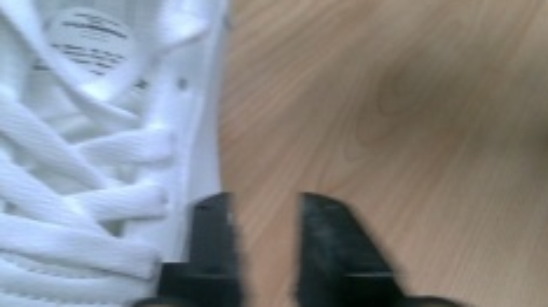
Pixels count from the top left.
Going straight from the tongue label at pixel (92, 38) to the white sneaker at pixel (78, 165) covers 3.9 cm.
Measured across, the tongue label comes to 2.3 cm.
